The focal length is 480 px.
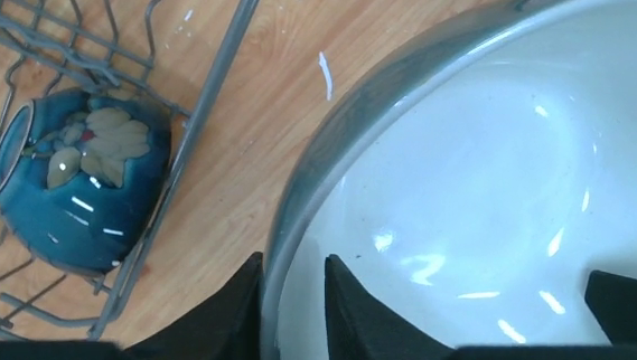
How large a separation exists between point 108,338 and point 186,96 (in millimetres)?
210

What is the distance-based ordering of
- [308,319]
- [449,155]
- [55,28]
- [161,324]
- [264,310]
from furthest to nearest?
[161,324] > [55,28] > [449,155] > [308,319] > [264,310]

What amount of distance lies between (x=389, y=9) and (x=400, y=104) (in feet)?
0.888

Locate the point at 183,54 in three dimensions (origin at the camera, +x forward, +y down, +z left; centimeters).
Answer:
(34.8, -9.1, 9.8)

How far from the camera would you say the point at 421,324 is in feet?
0.601

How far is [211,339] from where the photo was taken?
0.077 meters

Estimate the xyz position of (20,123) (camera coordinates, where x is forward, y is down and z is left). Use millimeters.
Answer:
(265, -32, 168)

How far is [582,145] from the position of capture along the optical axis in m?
0.171

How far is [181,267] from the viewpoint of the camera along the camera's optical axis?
14.79 inches

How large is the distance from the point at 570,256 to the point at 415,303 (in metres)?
0.061

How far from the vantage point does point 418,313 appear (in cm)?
18.4

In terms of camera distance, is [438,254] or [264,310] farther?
[438,254]

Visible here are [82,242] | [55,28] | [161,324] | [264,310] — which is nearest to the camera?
[264,310]

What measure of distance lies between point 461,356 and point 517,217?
16.4 centimetres

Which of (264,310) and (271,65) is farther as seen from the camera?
(271,65)

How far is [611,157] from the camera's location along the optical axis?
169mm

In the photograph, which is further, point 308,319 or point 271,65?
point 271,65

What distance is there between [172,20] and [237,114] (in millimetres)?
80

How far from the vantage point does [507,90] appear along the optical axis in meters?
0.159

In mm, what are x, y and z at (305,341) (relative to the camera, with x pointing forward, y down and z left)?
(142, 48, 4)

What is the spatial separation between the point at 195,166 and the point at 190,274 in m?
0.087

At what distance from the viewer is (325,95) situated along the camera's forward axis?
0.353 m

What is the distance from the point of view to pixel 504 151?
0.567 feet
